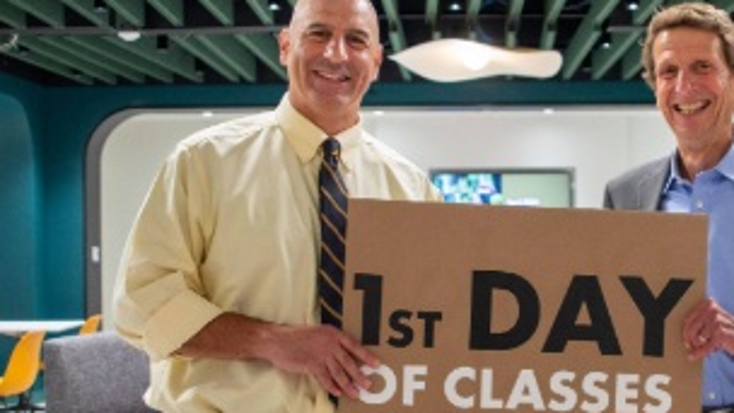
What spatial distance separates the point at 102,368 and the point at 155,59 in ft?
15.0

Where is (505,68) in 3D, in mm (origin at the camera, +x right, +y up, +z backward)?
(913, 905, -7566)

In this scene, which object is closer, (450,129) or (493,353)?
(493,353)

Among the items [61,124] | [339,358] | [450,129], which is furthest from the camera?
[450,129]

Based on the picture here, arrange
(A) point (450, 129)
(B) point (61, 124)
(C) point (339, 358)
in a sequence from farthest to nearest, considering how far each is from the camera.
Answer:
1. (A) point (450, 129)
2. (B) point (61, 124)
3. (C) point (339, 358)

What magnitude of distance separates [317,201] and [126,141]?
13.7m

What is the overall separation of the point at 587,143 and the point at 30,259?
6826mm

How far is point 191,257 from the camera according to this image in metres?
1.89

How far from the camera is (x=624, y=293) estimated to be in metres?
1.78

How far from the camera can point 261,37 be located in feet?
31.0

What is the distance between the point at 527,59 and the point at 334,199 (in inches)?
217

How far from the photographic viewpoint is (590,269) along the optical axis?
1784 millimetres

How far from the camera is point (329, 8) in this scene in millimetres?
1924

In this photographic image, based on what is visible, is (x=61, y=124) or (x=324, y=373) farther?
(x=61, y=124)

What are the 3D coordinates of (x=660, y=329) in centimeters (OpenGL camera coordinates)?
(46, -19, -179)

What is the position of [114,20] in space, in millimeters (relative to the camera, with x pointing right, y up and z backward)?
(-1917, 1424, -9037)

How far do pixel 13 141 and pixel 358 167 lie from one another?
33.6ft

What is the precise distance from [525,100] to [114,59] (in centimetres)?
392

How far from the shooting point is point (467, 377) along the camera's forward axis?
180 cm

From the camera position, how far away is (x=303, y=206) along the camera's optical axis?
1931mm

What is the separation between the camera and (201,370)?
190 cm

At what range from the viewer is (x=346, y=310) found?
1787mm
